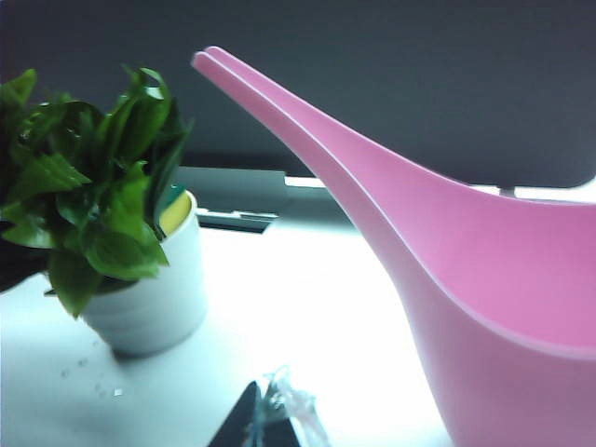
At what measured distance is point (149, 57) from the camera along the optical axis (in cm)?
66.6

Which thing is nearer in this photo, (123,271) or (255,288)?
(123,271)

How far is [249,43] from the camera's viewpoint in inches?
23.31

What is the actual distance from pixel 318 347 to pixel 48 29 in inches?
27.10

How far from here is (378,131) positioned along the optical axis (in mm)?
597

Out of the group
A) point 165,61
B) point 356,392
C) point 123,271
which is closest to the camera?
point 123,271

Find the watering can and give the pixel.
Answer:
(484, 289)

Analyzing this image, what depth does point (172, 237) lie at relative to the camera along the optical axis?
15.48 inches

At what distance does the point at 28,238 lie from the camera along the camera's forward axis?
320 millimetres

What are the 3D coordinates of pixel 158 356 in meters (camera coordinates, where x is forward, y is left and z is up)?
(0.447, 0.152, -0.141)

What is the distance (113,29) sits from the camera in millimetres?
663

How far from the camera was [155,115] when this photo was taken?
326 mm

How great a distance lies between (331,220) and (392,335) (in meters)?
0.232

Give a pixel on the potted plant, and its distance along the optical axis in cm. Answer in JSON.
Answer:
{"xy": [111, 213], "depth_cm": 32.0}

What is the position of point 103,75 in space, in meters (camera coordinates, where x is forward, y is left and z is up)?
(0.721, 0.338, 0.248)

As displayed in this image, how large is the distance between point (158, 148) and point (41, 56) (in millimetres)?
571

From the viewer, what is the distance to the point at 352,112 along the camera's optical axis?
1.950 feet

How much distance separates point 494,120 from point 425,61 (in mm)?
114
